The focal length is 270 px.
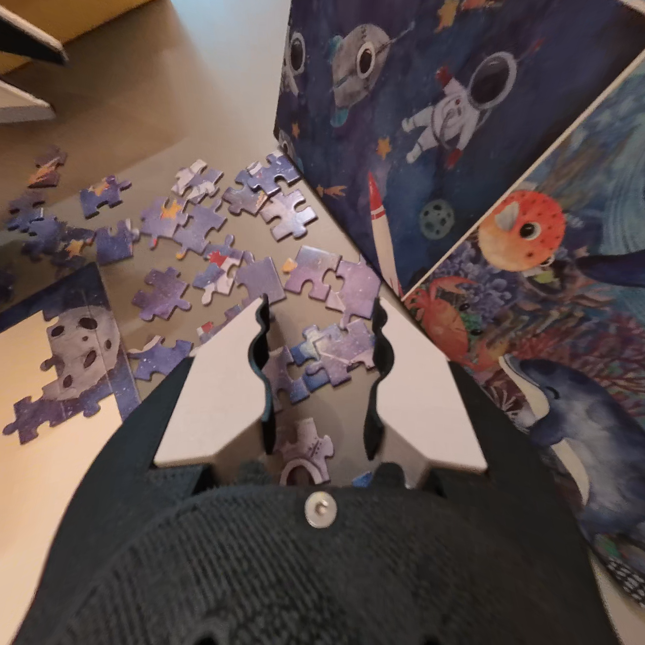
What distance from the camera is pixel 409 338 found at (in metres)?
0.101

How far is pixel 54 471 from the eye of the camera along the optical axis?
0.567 feet

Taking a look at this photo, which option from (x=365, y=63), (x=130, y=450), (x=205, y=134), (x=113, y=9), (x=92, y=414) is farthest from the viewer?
(x=113, y=9)

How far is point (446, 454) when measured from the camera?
6.3 cm

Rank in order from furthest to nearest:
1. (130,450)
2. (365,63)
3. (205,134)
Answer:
1. (205,134)
2. (365,63)
3. (130,450)

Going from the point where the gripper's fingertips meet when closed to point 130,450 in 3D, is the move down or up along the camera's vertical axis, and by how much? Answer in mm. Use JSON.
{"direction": "down", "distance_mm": 44}

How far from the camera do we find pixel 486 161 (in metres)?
0.109

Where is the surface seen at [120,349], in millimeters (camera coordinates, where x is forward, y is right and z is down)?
(189, -141, 19)

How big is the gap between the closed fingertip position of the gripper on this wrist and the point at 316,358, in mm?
41

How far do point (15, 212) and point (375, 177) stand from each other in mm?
311

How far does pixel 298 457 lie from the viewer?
0.511ft

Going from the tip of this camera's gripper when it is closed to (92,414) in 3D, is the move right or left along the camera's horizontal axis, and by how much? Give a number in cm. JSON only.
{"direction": "left", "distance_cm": 15.3}

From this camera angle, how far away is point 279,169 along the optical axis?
20.9 centimetres

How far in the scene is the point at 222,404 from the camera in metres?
0.074

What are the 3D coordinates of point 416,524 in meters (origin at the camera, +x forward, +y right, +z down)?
(0.048, 0.017, 0.036)

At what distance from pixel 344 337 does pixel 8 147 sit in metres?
0.372

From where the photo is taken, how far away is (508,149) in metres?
0.102

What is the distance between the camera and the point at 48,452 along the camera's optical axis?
0.580ft

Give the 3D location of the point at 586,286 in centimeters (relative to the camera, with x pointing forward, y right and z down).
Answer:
(9.9, 9.6, -1.3)

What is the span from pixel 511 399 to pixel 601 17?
0.430 ft

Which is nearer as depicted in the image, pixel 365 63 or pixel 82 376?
pixel 365 63

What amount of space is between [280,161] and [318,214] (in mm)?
58

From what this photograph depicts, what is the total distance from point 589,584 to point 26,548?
0.269 meters

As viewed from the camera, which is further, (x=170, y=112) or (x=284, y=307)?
(x=170, y=112)

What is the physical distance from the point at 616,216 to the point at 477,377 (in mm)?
81

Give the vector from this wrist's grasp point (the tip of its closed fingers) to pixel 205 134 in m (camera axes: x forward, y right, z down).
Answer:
(0.078, -0.100, -0.146)

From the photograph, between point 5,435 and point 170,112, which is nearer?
point 5,435
